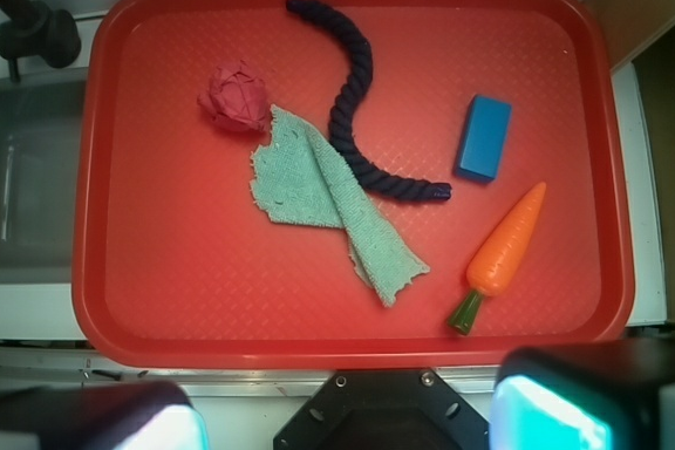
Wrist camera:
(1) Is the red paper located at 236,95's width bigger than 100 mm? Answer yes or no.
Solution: No.
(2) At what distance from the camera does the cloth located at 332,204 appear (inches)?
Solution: 10.9 in.
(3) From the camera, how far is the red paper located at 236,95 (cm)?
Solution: 26.1 cm.
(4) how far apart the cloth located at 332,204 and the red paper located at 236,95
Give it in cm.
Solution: 9.9 cm.
